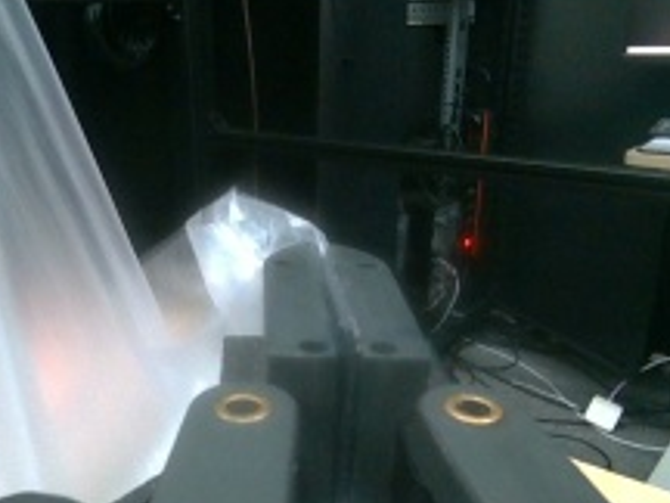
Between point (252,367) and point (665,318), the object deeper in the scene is point (665,318).
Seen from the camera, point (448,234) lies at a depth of 201 cm.
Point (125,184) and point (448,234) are 100 cm apart.
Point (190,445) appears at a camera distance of 6 cm.
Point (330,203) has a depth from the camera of 164 cm.
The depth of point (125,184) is 134 cm.
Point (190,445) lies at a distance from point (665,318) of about 177 cm.
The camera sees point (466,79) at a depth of 202 cm.
